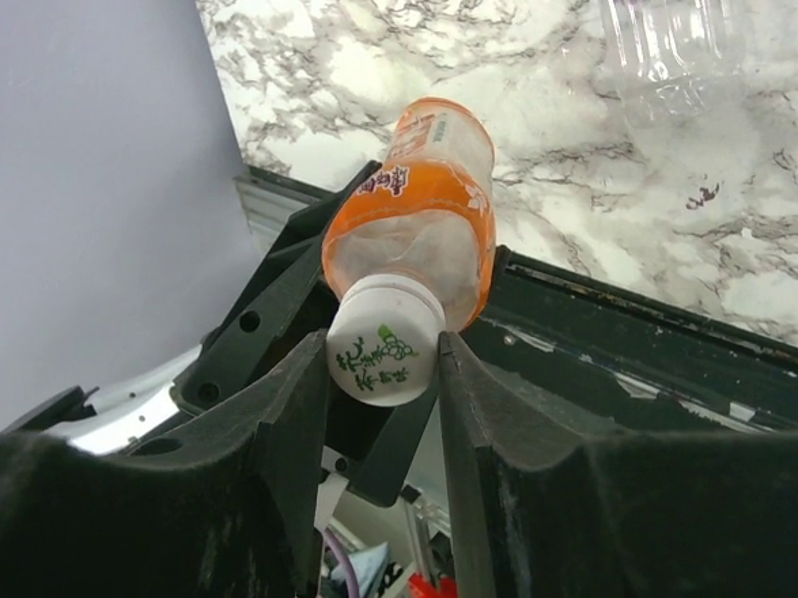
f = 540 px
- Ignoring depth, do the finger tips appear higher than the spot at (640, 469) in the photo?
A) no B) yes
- B
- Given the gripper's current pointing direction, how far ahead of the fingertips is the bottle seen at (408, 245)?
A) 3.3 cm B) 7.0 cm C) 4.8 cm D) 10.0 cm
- A
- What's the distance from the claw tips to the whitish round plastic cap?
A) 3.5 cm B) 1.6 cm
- B
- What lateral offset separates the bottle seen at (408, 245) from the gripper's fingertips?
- right 0.6 cm
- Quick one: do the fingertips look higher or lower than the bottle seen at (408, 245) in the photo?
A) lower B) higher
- A
